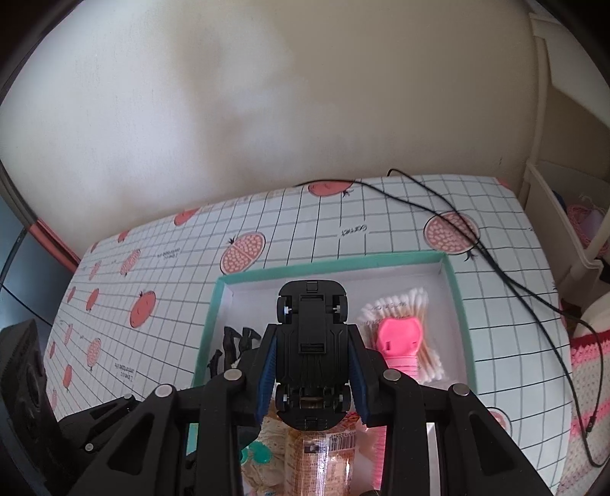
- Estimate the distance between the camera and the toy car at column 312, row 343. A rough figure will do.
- It's about 0.10 m away.
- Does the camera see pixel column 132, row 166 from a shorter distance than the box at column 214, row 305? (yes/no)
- no
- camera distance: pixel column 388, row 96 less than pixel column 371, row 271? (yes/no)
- no
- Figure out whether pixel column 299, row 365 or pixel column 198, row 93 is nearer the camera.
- Pixel column 299, row 365 is closest.
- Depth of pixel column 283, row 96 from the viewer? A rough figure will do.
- I'd estimate 0.28 m.
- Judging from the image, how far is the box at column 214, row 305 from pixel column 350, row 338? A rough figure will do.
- roughly 0.17 m
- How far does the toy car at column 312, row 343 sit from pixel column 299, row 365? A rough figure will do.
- Somewhere around 0.01 m.
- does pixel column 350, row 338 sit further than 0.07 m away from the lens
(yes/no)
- yes
